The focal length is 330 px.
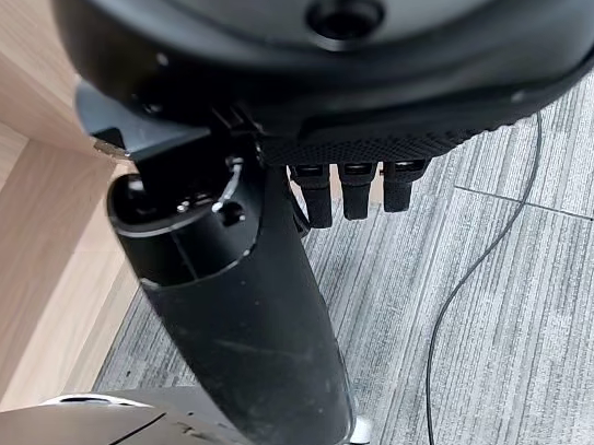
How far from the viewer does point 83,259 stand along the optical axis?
56.5cm

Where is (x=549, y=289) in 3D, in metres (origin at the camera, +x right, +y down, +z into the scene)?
(0.399, 0.105, 0.493)

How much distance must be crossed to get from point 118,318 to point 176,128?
617 mm

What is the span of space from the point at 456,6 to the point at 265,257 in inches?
2.22

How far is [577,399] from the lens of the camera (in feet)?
1.427

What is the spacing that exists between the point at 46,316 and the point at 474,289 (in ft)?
2.242

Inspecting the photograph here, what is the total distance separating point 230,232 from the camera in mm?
70

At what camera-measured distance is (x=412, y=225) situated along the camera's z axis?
0.557 metres

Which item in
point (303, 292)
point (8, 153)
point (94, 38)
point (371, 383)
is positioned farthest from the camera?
point (8, 153)

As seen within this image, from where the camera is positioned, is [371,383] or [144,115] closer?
[144,115]

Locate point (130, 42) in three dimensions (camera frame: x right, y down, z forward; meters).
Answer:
(-0.024, -0.026, 0.052)

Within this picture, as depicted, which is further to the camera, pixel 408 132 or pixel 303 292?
pixel 303 292

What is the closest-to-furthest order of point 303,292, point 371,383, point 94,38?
point 94,38, point 303,292, point 371,383

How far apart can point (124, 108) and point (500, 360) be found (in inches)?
22.66

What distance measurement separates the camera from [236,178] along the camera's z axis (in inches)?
2.70

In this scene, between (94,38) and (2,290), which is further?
(2,290)

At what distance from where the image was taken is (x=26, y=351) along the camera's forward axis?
1.721 ft

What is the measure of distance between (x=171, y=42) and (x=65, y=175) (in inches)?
27.07

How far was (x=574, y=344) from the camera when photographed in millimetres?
460

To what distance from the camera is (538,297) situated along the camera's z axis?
1.611 ft

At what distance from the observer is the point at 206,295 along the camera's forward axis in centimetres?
7.4

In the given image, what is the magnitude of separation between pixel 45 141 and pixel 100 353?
1.283 ft

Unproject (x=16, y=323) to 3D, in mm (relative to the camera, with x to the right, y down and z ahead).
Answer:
(-443, 161, 540)
